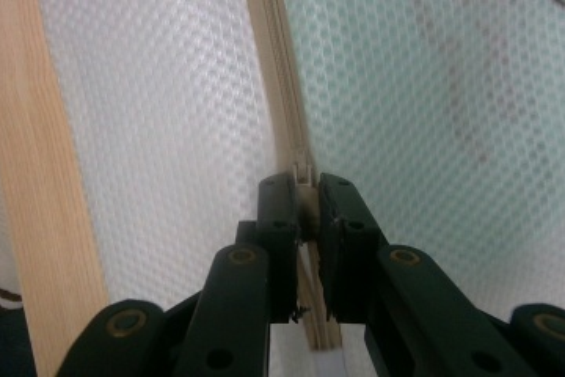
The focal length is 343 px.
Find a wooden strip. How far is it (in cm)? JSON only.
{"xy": [31, 157], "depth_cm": 15.3}
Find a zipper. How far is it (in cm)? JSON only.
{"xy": [278, 77], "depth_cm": 11.4}
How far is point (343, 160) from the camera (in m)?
0.133
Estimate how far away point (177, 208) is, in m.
0.145
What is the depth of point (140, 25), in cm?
13.5
